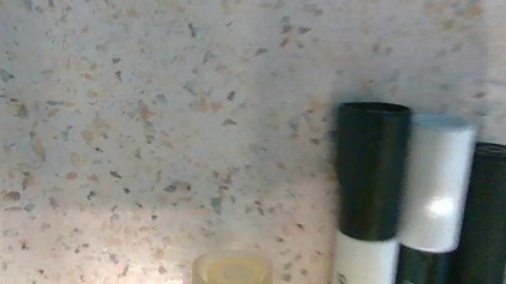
The direction the black cap at pixel column 480, row 258 must move sideways to be horizontally centred in the image is left.
the on-screen vertical direction for getting the black cap at pixel column 480, row 258 to the white cap at pixel column 443, row 138 is up
